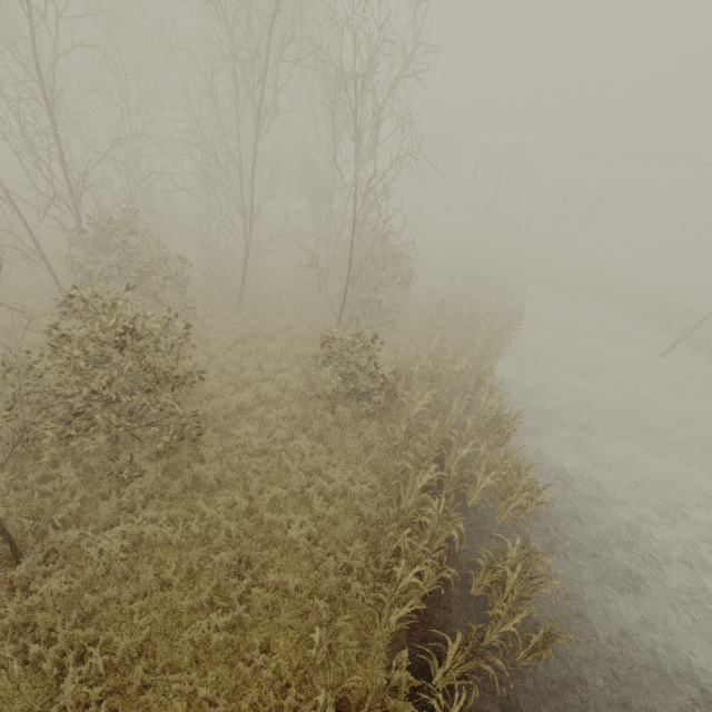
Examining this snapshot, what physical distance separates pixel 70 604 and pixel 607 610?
10259 millimetres

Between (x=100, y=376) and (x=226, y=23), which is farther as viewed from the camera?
(x=226, y=23)

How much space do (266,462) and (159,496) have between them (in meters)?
2.38

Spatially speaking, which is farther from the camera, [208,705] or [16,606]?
[16,606]

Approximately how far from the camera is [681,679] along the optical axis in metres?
6.77

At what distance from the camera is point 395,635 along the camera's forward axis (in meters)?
6.30

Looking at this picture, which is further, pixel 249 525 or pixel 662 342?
pixel 662 342

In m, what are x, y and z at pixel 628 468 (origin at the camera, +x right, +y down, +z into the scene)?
(9.22, 3.83, 12.07)

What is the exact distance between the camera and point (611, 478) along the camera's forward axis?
11.4 m

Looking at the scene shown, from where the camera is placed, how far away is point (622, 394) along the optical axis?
17.0m

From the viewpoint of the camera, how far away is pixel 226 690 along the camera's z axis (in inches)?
198

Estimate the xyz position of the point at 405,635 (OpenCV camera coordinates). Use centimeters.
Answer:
(88, 498, 634)

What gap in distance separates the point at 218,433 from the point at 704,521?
566 inches

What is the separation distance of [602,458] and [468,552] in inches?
288

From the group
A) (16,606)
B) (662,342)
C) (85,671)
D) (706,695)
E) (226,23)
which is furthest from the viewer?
(662,342)

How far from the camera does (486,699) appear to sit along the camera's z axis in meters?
5.83

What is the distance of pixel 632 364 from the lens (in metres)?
20.6

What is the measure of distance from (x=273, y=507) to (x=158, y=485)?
8.02 feet

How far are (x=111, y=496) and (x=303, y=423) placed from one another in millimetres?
4682

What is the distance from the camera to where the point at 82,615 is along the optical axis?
5594 mm

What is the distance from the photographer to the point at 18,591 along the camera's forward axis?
5402 millimetres

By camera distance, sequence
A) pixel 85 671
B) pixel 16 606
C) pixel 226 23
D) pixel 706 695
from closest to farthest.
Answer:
pixel 85 671 < pixel 16 606 < pixel 706 695 < pixel 226 23
